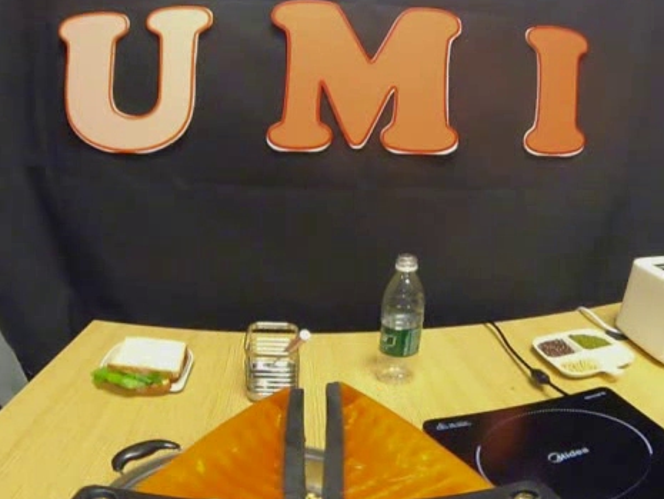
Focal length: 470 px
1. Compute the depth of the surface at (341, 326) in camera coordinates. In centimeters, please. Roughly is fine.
The depth of the surface at (341, 326) is 97 cm.
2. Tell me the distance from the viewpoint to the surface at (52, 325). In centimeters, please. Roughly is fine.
The surface at (52, 325) is at a depth of 95 cm.
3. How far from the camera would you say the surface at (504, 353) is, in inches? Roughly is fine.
From the lens, the surface at (504, 353) is about 29 in away.
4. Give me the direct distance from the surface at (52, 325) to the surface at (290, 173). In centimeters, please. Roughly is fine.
The real-world distance between the surface at (52, 325) and the surface at (290, 173) is approximately 72 cm.
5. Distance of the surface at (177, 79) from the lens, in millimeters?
The z-distance from the camera to the surface at (177, 79) is 775 mm.
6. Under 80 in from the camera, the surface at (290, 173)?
Yes.
